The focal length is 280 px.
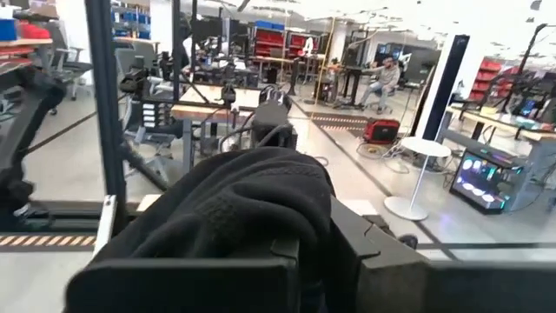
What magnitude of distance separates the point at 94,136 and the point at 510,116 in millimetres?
4754

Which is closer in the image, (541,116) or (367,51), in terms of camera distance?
(541,116)

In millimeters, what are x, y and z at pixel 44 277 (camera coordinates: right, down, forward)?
(-460, 240, 557)

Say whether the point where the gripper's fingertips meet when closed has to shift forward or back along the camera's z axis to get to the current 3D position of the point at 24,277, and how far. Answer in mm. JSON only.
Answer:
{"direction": "forward", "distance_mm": 445}

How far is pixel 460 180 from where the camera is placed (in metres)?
3.084

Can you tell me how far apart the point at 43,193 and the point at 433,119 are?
3.180 m

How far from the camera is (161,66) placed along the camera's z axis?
99.97 inches

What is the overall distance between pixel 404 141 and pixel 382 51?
3.156m

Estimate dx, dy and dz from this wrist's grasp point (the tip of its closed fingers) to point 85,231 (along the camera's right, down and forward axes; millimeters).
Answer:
(-467, 161, 561)

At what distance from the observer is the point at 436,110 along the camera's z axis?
236.5 cm

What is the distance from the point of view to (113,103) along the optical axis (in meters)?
0.587

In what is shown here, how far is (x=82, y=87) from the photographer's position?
16.074ft

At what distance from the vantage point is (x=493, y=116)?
3091 mm

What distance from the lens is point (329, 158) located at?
11.966ft

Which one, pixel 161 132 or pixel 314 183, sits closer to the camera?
pixel 314 183

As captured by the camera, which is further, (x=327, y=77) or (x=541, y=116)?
(x=327, y=77)

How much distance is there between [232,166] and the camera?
102 mm

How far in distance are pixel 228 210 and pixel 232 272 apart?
1.62 inches

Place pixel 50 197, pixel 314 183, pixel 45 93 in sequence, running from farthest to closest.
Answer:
1. pixel 50 197
2. pixel 45 93
3. pixel 314 183

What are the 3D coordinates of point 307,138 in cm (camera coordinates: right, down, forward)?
(45.8, -26.6, 432.8)

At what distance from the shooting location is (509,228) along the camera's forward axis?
253.6 cm

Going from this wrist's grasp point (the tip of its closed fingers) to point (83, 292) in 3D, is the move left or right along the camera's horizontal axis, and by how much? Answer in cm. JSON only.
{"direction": "left", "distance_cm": 3.5}

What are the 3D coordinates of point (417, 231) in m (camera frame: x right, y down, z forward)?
(1.152, 0.622, 2.336)

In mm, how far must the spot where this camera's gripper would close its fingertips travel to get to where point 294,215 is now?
33

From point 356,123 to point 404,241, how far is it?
4.570m

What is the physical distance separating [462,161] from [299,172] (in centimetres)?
360.3

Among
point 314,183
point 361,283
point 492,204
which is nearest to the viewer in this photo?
point 361,283
